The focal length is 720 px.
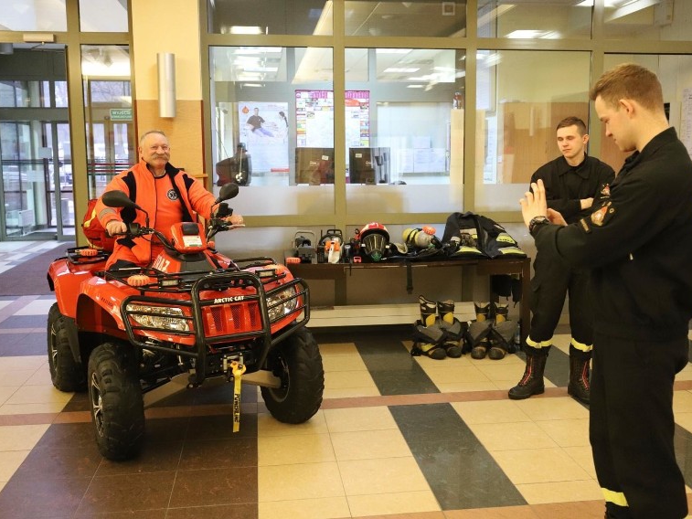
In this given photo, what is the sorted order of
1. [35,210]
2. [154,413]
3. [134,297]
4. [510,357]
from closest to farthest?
[134,297], [154,413], [510,357], [35,210]

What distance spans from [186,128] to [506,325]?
2774 mm

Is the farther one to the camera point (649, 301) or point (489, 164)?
point (489, 164)

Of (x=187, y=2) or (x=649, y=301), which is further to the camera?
(x=187, y=2)

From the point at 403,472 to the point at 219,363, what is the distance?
3.16 ft

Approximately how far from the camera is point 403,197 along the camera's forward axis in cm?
587

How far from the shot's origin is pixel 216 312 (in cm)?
321

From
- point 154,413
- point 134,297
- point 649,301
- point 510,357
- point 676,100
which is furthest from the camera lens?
point 676,100

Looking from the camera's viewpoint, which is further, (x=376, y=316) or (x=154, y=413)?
(x=376, y=316)

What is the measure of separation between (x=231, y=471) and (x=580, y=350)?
2097mm

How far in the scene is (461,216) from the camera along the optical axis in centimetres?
568

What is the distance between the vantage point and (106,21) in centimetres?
563

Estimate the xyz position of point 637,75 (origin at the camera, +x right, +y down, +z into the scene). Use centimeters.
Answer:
(82, -52, 201)

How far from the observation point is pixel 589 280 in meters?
2.23

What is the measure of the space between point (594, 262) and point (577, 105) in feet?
14.4

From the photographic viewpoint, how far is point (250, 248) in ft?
18.8

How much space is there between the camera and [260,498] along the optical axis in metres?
2.99

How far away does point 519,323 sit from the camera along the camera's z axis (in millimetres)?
5468

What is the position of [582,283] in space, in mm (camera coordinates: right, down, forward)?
(1326, 136, 3999)

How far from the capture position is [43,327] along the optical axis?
20.3 feet

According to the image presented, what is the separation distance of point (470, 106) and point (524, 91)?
502 millimetres

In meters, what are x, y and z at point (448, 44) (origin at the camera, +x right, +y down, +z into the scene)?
(0.82, -1.73, 5.76)

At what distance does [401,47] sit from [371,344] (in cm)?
237
